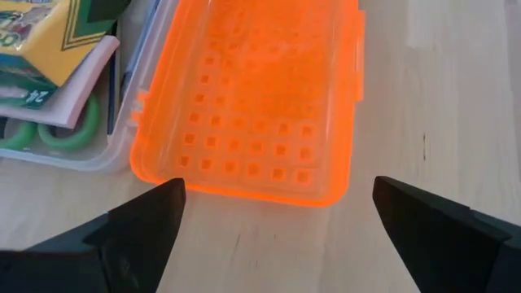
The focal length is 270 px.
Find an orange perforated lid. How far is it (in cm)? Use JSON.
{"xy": [245, 119], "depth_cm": 20.3}
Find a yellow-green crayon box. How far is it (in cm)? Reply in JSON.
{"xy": [53, 29], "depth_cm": 16.4}
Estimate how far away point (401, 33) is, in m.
0.247
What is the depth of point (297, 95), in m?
0.211
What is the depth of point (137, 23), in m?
0.227
